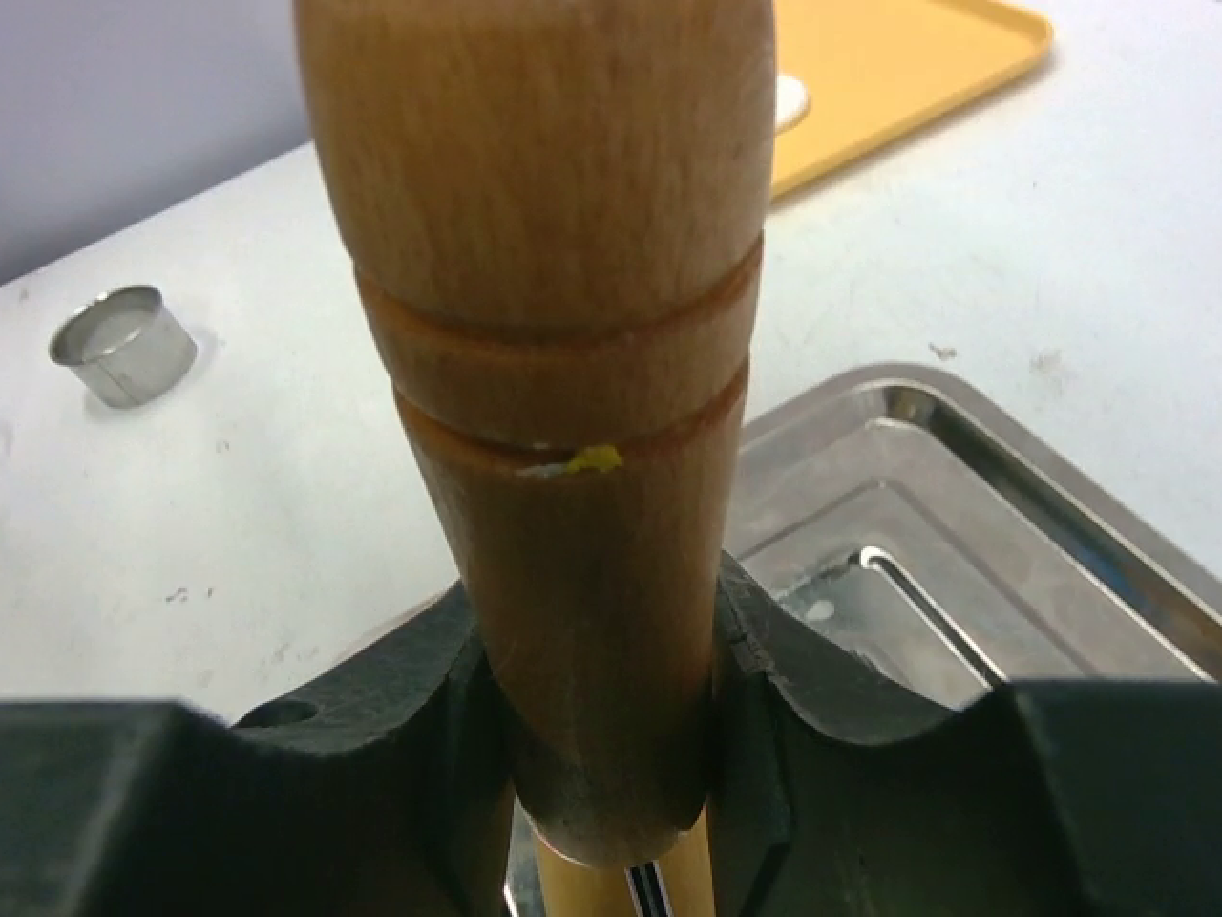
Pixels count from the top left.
Keeping the wooden rolling pin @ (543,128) where it is, which way must the tray @ (890,58) be moved to reach it, right or left?
Answer:
left
Is the small metal cup too wide to fit between the fingers when they open to 100 millimeters? (Y/N)
Answer:
N.
The spot occupied by the tray @ (890,58) is where the small metal cup @ (126,348) needs to end up; what move in the camera's left/right, up/down and forward/back directions gets it there? In mm, please. No need to be exact. Count right and down and forward as positive.
Answer:
[401, -174, 59]
Against the tray @ (890,58), is the wooden rolling pin farther from or nearer to the camera? Reply farther or closer.
Answer:
closer
